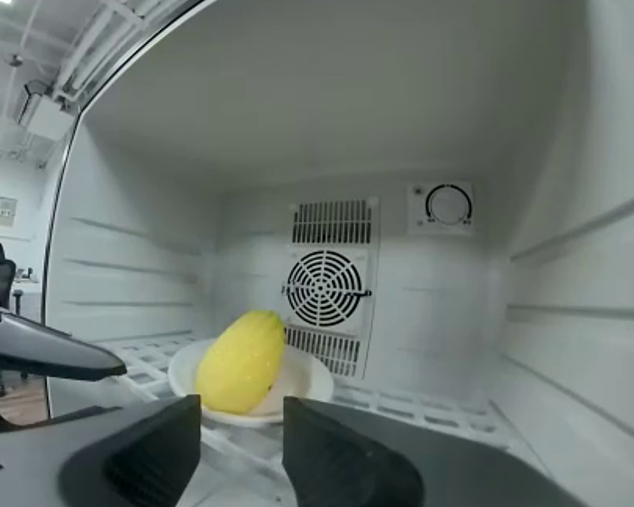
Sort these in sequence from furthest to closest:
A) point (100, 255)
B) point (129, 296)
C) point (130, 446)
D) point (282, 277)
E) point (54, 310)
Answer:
point (282, 277), point (129, 296), point (100, 255), point (54, 310), point (130, 446)

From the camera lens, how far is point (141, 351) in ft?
0.609

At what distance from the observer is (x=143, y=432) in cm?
5.0

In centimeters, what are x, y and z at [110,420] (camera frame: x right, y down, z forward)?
(-6.8, 5.9, 4.9)

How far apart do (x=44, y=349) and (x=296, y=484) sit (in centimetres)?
14.6

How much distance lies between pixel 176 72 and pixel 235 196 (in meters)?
0.200

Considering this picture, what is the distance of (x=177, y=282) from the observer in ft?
0.874

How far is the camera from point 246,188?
0.319m

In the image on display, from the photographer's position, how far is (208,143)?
0.221m

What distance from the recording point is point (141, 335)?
211 millimetres

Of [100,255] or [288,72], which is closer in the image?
[288,72]

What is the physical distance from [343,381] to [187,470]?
7.74 inches

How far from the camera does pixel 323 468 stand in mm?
72

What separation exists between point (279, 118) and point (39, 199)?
168.40 inches

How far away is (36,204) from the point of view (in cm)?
186.0

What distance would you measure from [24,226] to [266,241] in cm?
418.9

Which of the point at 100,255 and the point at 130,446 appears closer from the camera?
the point at 130,446

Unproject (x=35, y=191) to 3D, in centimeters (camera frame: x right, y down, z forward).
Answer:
(-386.9, -108.8, 181.7)

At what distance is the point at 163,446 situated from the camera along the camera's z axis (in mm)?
58

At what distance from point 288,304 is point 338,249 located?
8.5cm

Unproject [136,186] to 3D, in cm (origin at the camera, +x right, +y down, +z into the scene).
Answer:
(-19.2, -8.1, 20.8)

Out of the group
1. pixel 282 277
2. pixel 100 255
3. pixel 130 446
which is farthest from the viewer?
pixel 282 277
